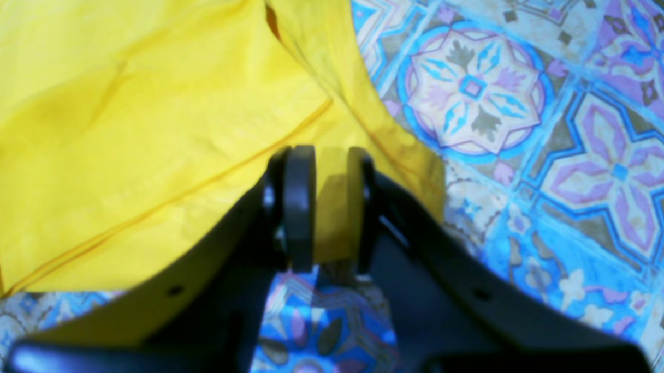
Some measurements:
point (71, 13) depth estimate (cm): 19.5
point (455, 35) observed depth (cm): 18.3
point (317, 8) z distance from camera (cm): 19.0
